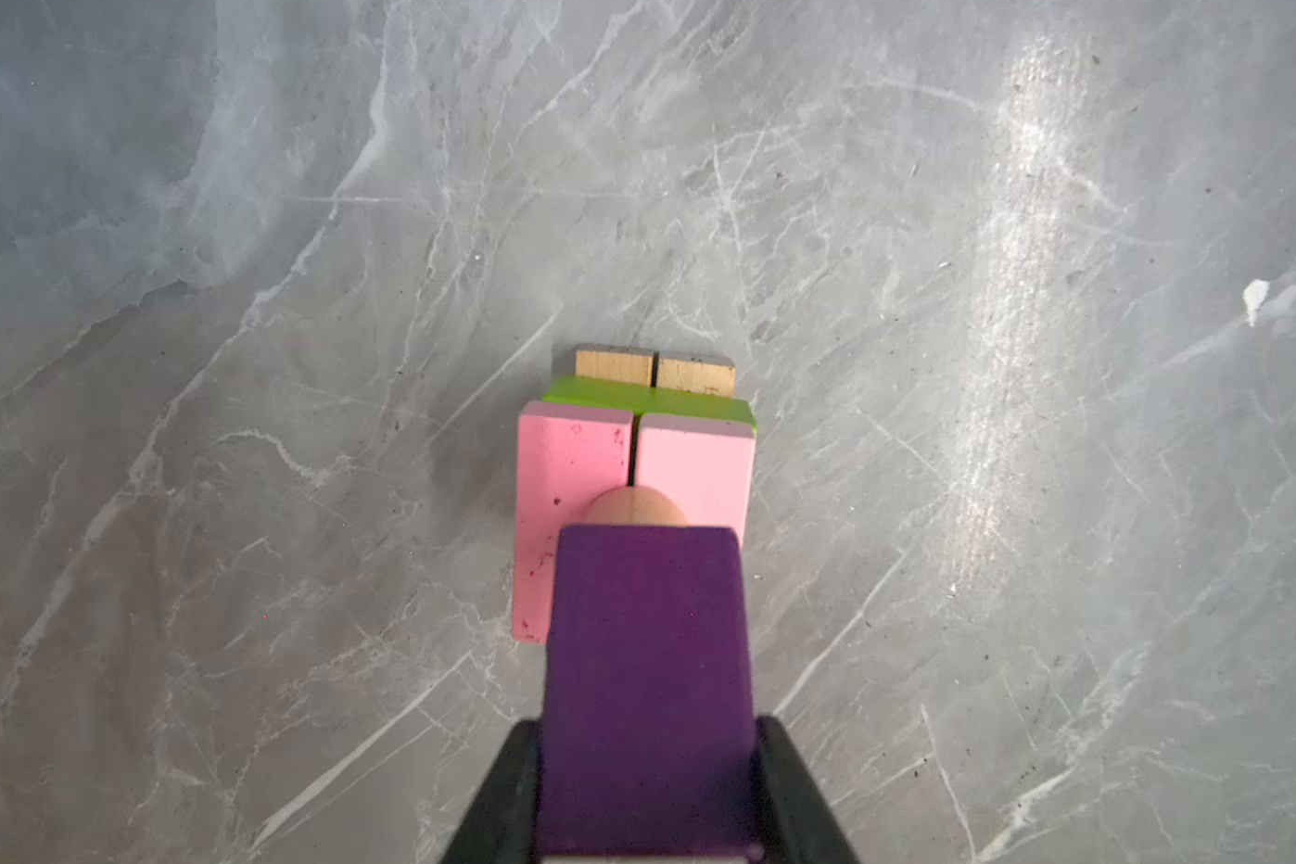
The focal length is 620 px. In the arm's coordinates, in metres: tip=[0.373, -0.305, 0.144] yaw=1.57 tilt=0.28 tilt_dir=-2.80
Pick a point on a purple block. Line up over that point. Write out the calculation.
Purple block: at (647, 724)
Spot straight below the gripper: (641, 760)
Offset right in the picture ~ 0.001 m
Offset up in the picture ~ 0.010 m
Picture right, in the arm's axes = (cos(yaw), sin(yaw)) = (cos(1.57), sin(1.57)) = (0.001, 1.000)
Picture up, in the arm's axes = (-sin(yaw), cos(yaw)) = (-1.000, 0.001)
Move = offset right * picture right + offset up * picture up = 0.001 * (0.001, 1.000) + 0.010 * (-1.000, 0.001) = (-0.010, 0.001) m
Goal = tip + move = (0.373, -0.305) + (-0.010, 0.001) = (0.363, -0.304) m
Length of the move = sqrt((-0.010)**2 + 0.001**2) = 0.010 m
Lined up before moving (within 0.02 m)? 0.010 < 0.02, so yes
